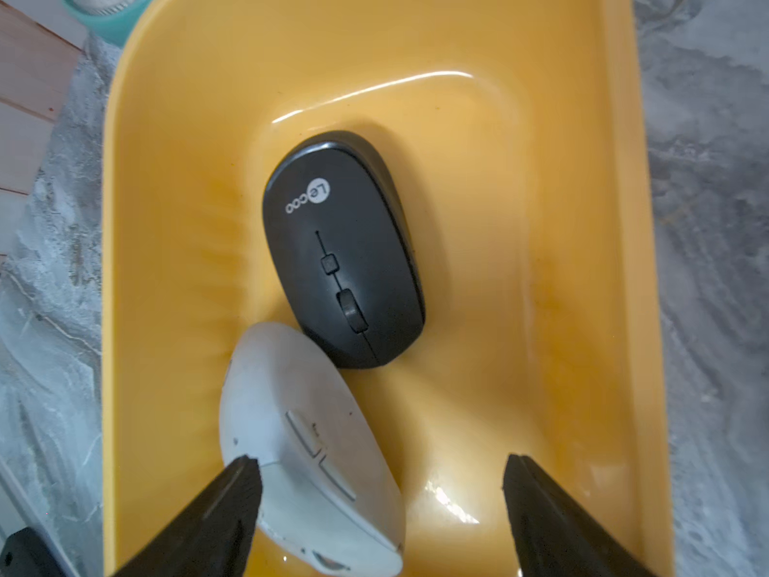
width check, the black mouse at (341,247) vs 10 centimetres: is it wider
no
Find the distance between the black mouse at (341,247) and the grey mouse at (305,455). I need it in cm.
roughly 7.3 centimetres
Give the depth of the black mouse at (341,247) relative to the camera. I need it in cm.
roughly 13.5 centimetres
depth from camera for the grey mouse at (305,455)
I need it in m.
roughly 0.110 metres
